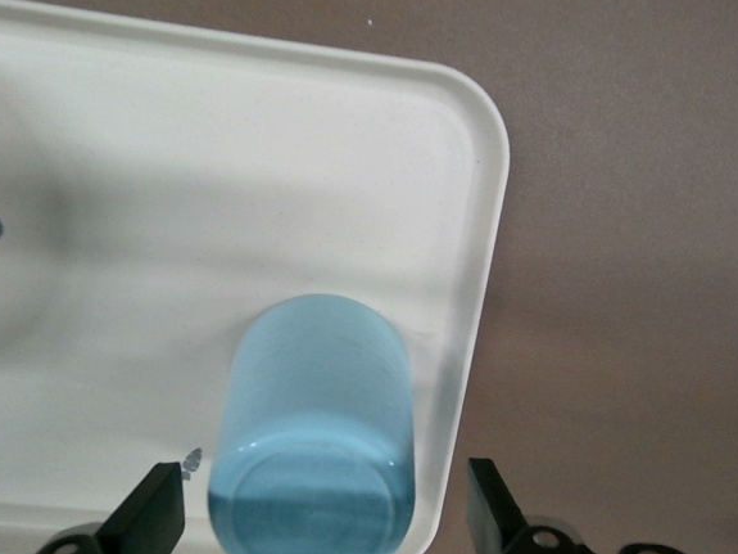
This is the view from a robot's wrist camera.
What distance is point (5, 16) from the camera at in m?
0.168

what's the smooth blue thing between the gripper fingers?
It's a light blue cup.

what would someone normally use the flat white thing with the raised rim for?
It's a tray, normally used for carrying or holding food, dishes or other items.

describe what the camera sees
A light blue cup sits on an off-white tray with rounded corners on a brown surface, with two black gripper fingers at the bottom edge of the view.

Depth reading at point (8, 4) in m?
0.166

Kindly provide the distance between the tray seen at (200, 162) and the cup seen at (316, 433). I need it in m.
0.114

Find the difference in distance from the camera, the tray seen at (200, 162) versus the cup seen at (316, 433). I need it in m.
0.061

